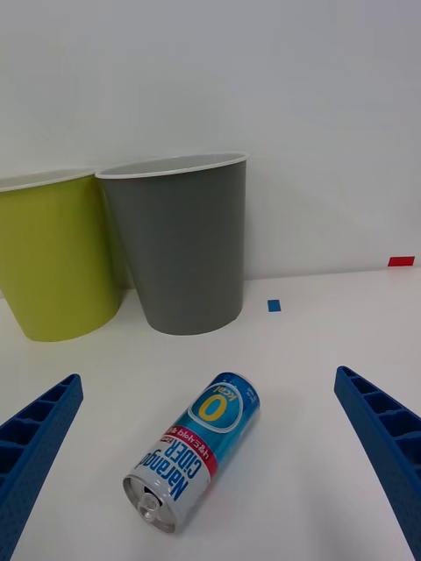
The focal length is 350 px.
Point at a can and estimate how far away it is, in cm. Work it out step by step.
Location: (196, 448)
Opposite edges: (141, 515), (254, 389)
Size in the image = sqrt((254 - 141)^2 + (515 - 389)^2) = 169 px
True size: about 13.9 cm
Distance = focal length * true size / size in the image = 350 * 13.9 / 169 = 28.8 cm
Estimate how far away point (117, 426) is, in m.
0.354
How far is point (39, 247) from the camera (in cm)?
43.9
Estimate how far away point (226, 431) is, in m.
0.287
